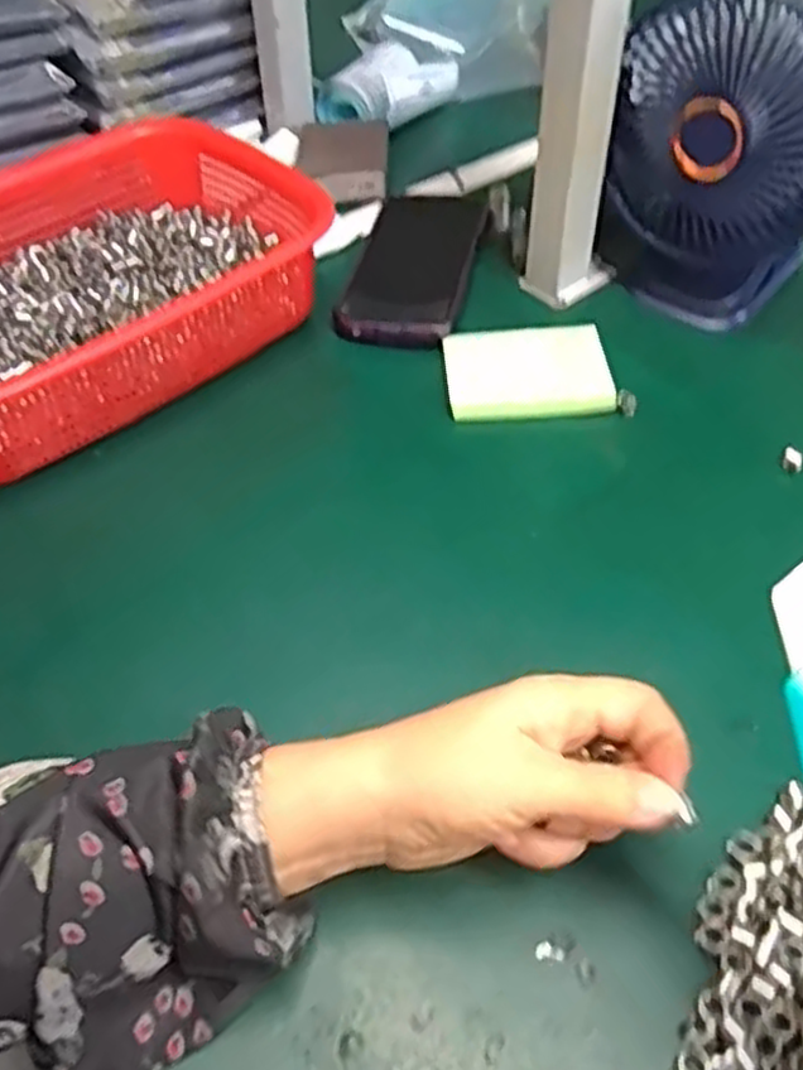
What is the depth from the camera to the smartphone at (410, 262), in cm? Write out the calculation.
Edges: (432, 196), (386, 346)
Real span parallel to the image plane ≈ 10.6 cm
Apparent span = sqrt((432 - 386)^2 + (346 - 196)^2) = 157 px
Focal length ≈ 880 px
Depth = focal length * real span / apparent span = 880 * 10.6 / 157 = 59.4 cm
